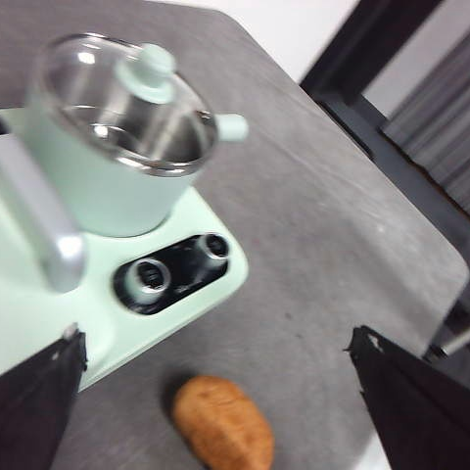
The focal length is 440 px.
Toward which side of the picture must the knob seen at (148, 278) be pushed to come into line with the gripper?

right

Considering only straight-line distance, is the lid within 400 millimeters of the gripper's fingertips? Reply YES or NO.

YES

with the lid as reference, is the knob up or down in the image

down

